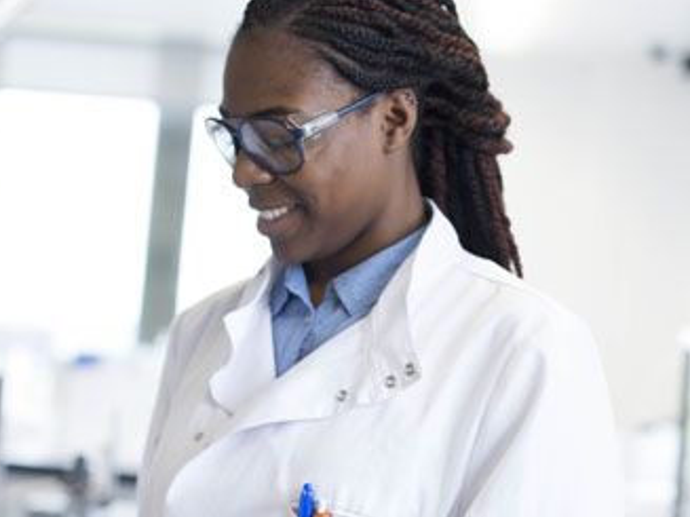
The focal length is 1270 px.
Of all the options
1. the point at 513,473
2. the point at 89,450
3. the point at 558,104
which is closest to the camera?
the point at 513,473

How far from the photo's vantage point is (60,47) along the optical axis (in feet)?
19.9

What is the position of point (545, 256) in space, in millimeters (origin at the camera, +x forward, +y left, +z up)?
(5564, -874, 9)

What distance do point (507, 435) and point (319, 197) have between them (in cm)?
27

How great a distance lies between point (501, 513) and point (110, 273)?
538 centimetres

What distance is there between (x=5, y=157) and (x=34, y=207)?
278 millimetres

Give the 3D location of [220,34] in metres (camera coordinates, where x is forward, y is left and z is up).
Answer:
(6.22, 0.61, 1.09)

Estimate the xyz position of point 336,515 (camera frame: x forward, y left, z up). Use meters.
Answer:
(1.08, 0.01, -0.22)

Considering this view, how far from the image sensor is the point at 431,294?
3.86 feet

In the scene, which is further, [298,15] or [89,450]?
[89,450]

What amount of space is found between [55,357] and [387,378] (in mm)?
4145

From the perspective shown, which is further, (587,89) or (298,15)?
(587,89)

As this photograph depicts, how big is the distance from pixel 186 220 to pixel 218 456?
16.9ft

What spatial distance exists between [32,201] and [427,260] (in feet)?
17.0

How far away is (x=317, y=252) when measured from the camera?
1.18 meters

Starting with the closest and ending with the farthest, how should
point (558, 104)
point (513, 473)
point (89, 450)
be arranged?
point (513, 473) → point (89, 450) → point (558, 104)

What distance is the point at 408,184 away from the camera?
124 centimetres

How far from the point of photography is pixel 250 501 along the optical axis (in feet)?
3.70

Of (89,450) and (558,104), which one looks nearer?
(89,450)

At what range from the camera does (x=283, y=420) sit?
1.13m

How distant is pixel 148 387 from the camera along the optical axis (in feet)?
13.3

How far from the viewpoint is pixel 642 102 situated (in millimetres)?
6043

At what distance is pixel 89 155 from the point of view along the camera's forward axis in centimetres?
619
